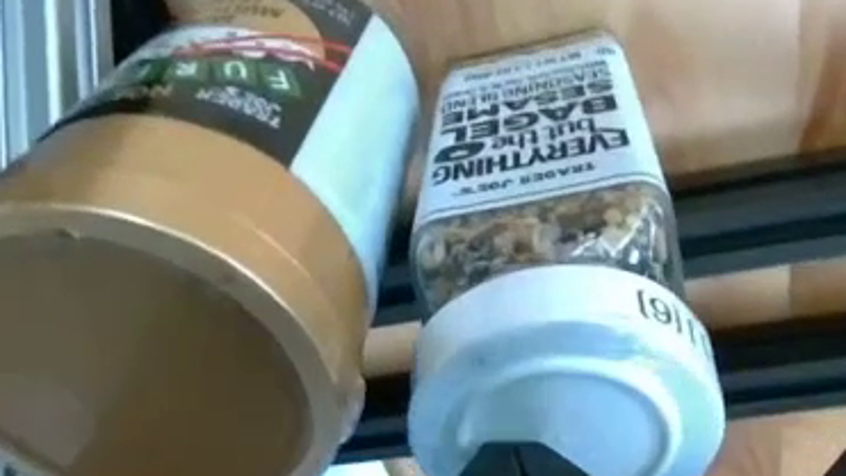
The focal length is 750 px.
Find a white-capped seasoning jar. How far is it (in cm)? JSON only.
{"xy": [559, 278], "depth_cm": 10.3}
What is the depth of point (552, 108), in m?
0.14
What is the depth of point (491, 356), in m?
0.10
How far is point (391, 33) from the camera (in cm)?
17.1
